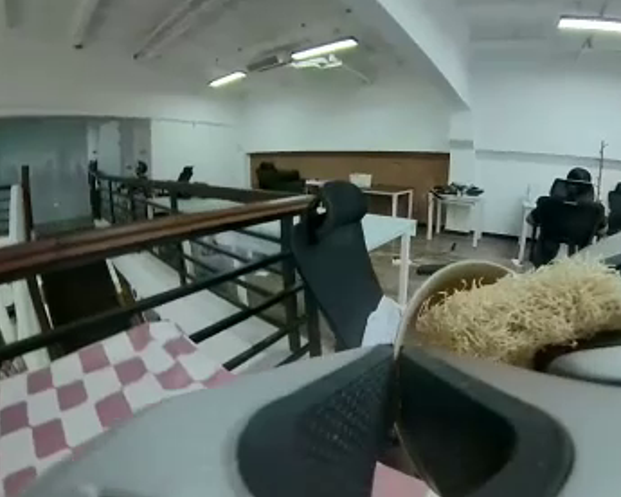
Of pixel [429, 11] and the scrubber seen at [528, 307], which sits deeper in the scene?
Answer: pixel [429, 11]
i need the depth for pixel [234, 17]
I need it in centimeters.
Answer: 331.9
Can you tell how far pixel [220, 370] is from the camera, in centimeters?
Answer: 56.9
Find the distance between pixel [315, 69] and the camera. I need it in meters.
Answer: 4.903
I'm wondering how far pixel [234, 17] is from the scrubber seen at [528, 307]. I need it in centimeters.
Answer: 486.6
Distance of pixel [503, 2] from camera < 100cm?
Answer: No.
